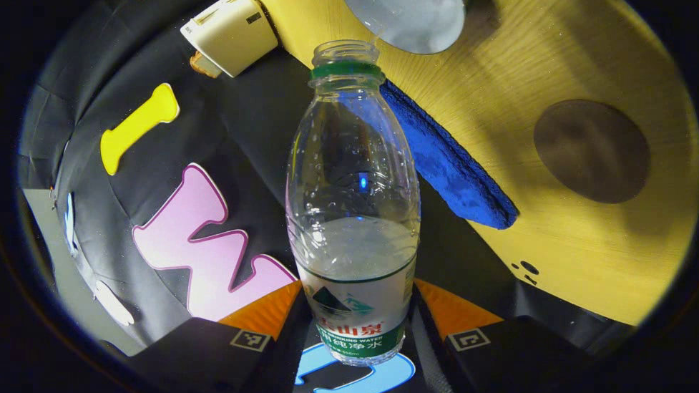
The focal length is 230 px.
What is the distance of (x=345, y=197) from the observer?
0.280 ft

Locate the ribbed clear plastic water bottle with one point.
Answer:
(352, 215)

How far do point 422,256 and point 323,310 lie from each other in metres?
0.39

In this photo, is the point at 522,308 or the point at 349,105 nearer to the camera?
the point at 349,105

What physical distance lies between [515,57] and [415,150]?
24.4 cm

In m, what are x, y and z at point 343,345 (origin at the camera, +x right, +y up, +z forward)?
(-0.004, -0.100, 0.109)

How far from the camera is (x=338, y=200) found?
8.6cm

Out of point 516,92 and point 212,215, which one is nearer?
point 516,92

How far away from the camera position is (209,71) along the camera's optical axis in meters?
0.41

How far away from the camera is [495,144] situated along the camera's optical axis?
216 millimetres

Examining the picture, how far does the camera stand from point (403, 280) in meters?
0.10

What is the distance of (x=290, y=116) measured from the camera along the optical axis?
0.46 m

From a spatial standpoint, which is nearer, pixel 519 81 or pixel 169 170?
pixel 519 81

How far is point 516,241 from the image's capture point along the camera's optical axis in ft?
1.14

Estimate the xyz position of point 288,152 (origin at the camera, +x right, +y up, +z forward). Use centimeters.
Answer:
(-12.2, 9.7, 44.4)

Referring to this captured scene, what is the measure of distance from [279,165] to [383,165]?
0.39m

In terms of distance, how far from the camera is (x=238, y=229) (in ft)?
1.34

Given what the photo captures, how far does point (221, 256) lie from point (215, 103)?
38.8 cm
